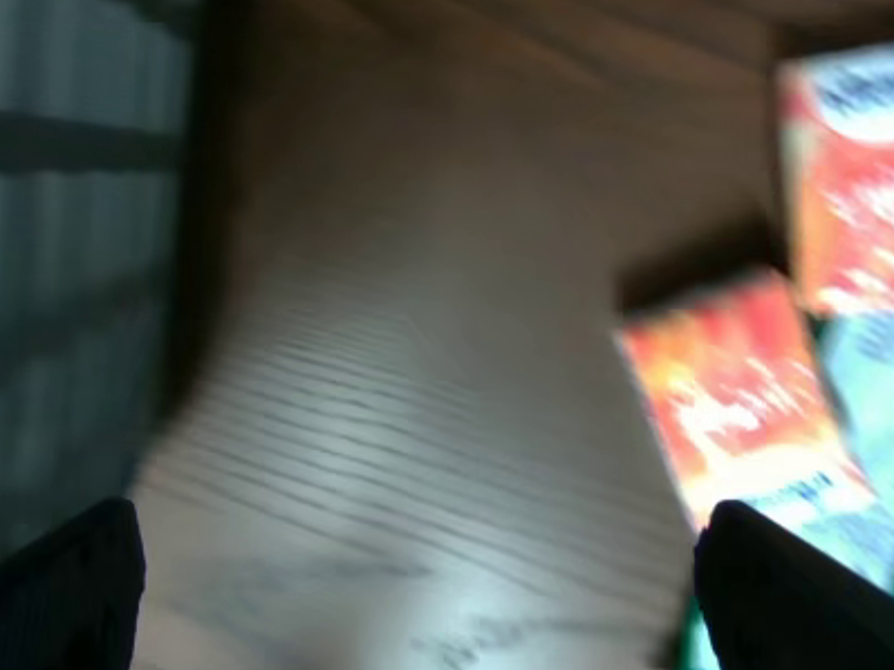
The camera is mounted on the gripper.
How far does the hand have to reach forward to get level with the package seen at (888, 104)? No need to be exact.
5 in
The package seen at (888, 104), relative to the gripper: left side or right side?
right
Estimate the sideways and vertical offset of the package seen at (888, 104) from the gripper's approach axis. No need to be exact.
5 in right and 1 in up
